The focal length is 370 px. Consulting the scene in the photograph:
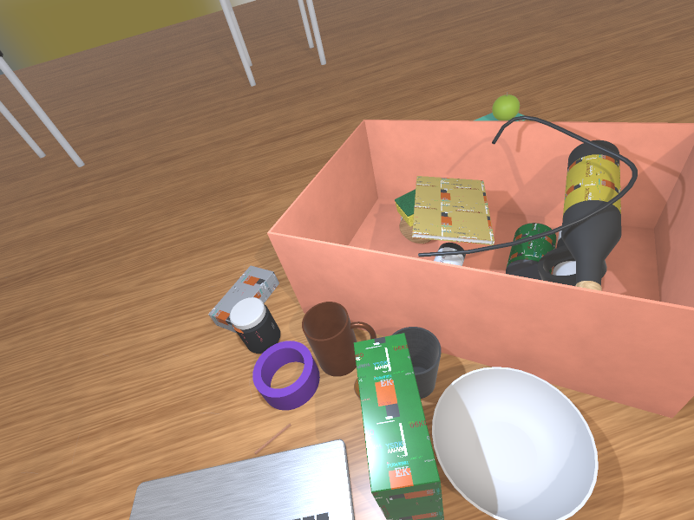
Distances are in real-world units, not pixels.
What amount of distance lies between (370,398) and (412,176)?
0.625 m

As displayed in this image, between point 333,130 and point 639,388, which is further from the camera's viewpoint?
point 333,130

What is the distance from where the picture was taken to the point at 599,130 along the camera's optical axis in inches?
25.87

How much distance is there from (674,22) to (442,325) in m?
1.698

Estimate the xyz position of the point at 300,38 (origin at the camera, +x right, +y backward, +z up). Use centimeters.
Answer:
(-30.1, -241.9, 143.6)

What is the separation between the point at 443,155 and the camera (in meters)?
0.824

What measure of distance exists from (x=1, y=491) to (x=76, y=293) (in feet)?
1.563

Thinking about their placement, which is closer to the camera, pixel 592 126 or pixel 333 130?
pixel 592 126

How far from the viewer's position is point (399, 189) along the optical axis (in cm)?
94.4

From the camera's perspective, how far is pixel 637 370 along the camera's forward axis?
471 mm

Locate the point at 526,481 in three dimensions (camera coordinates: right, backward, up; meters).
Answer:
(0.233, -0.485, -0.288)

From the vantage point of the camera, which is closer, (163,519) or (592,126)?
(163,519)

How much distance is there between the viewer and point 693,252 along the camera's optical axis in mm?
532

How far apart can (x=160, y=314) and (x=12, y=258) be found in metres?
0.703

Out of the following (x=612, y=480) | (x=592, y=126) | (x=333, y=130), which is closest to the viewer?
(x=612, y=480)

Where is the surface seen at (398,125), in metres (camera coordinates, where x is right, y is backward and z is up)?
(0.113, -0.819, 0.296)

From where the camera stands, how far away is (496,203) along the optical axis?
85.0cm

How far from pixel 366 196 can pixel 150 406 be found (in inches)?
25.16

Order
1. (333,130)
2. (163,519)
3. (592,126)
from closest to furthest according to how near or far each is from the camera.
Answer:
(163,519), (592,126), (333,130)

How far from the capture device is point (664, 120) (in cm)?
98.8

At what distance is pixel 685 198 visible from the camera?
0.602 m

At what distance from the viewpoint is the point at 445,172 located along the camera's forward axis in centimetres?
85.3

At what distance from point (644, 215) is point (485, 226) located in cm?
38.4
